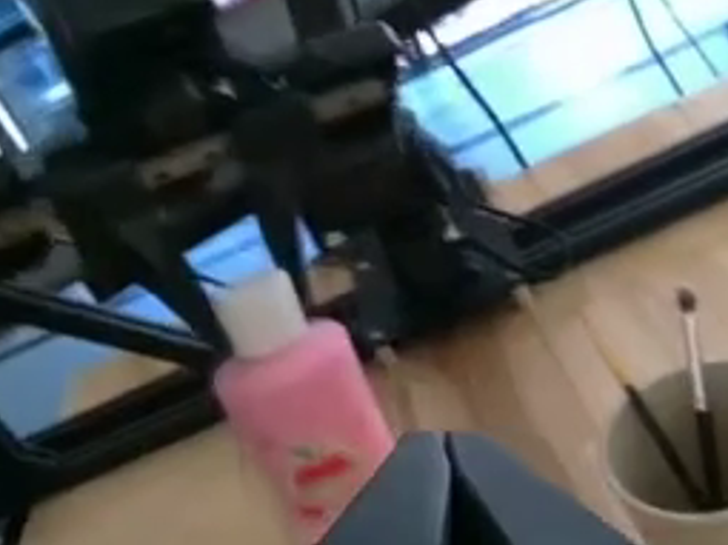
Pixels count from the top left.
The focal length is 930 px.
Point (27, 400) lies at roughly 0.812 meters from the camera.
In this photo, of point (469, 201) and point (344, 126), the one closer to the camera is point (344, 126).
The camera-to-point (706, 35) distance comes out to 2.877 meters.
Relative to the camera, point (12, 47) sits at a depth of 3.542 meters.
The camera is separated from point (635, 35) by 3.162 meters.
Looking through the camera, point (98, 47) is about 0.312 meters away.
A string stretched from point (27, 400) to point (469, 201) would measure 0.428 meters.
